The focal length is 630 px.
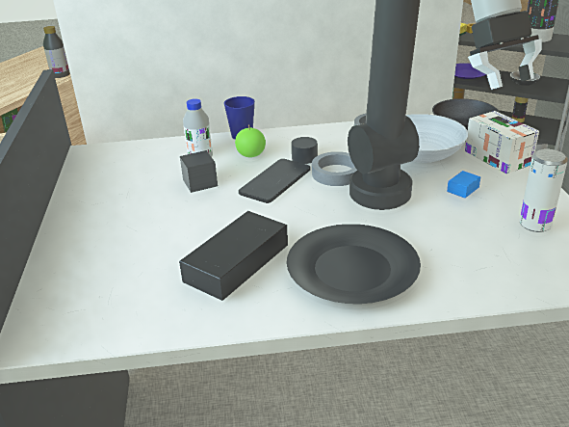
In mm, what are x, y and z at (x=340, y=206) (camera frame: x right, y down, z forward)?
(103, -12, 1160)

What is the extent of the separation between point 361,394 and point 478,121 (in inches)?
34.24

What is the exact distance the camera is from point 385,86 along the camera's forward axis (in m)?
1.033

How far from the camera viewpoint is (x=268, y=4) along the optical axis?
5.080 feet

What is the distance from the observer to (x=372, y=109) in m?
1.072

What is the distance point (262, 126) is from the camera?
1.718 meters

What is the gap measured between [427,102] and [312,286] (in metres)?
0.965

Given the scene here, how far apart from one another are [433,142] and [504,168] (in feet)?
0.564

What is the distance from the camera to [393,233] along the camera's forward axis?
104.8cm

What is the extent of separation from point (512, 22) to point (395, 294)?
0.397 m

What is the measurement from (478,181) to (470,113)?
0.333 metres

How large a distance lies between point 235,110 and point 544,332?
4.052ft

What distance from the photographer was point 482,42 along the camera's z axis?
31.05 inches

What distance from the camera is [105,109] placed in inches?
64.50

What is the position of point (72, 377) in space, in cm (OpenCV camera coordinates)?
(-42.6, 32.9, 124.9)

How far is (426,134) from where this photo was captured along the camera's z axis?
1367 mm

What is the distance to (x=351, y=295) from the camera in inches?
36.58

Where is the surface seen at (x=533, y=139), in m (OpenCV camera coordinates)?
(0.486, -0.144, 1.229)
